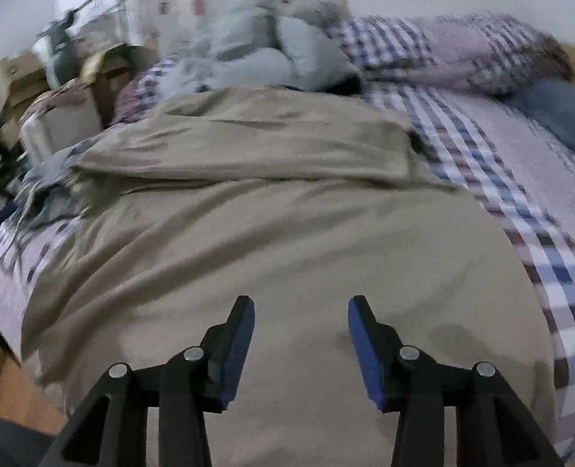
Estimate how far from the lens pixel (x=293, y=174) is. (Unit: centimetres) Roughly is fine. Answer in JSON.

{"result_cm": 28}

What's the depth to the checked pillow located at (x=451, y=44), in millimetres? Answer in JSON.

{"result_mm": 578}

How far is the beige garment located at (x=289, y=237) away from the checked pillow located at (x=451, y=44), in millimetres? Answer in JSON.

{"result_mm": 888}

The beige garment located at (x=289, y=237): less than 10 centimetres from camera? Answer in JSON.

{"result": false}

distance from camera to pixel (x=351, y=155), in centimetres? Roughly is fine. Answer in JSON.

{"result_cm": 29}

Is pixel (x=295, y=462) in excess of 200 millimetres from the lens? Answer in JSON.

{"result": false}

